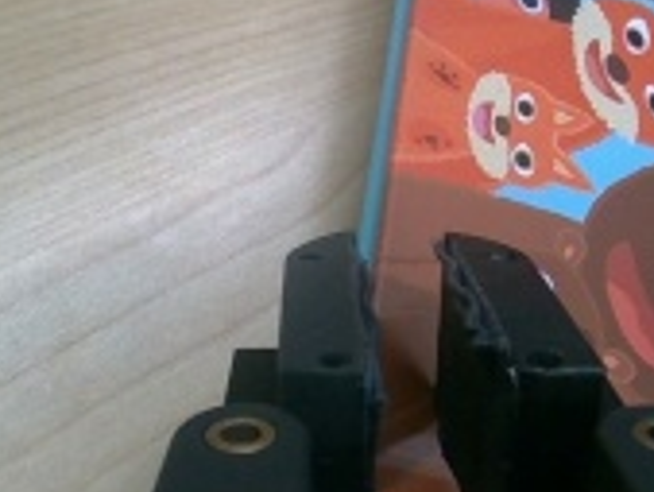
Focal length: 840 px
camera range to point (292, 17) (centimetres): 15.2
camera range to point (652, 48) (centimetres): 16.6
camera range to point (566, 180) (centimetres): 14.4
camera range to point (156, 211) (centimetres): 12.9
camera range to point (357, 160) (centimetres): 14.3
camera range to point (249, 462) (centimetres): 6.7
